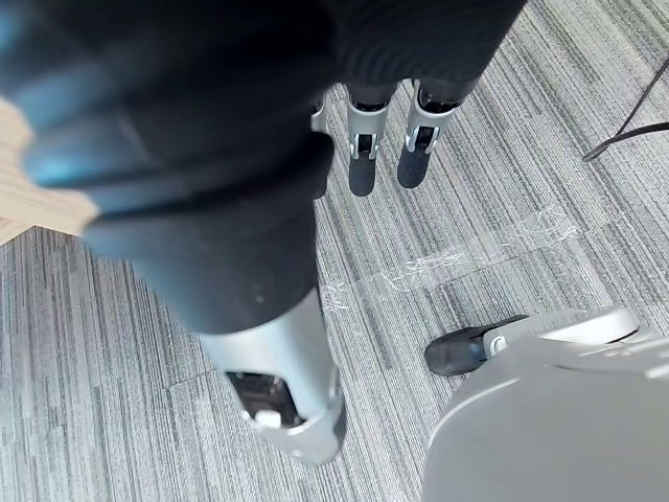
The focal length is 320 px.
nearer the camera, pixel (x=478, y=286) or pixel (x=160, y=291)	pixel (x=160, y=291)
depth at pixel (x=507, y=147)	22.8 inches
distance camera to pixel (x=484, y=121)	23.7 inches
pixel (x=496, y=112) distance from lens	23.5 inches
